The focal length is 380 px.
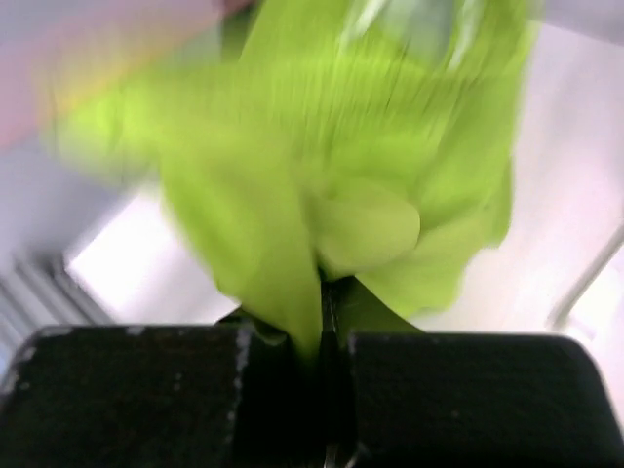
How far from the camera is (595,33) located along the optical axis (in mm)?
542

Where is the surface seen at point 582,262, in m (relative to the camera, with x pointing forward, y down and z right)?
(0.423, 0.057, 0.294)

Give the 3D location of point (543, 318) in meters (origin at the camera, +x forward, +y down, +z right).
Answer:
(0.399, 0.113, 0.238)

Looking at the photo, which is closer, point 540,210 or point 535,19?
point 540,210

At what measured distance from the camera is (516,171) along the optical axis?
501 mm

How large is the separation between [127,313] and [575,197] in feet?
1.928

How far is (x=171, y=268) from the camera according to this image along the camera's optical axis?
0.510m

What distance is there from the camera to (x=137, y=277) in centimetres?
51.3

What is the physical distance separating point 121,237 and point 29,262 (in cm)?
12.2

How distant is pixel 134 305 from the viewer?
1.619 feet

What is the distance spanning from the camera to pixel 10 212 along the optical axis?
46.4 cm

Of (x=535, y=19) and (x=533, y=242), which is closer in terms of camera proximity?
(x=533, y=242)

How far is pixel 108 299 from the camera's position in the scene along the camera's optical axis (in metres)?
0.506

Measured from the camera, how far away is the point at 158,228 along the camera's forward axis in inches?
21.41

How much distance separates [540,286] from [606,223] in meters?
0.116

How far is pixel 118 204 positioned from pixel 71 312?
16.7 centimetres

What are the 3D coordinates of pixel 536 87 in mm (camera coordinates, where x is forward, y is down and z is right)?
(570, -185, 321)

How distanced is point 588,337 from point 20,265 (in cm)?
69.2

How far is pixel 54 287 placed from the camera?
0.536 m

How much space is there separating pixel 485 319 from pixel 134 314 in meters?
0.430
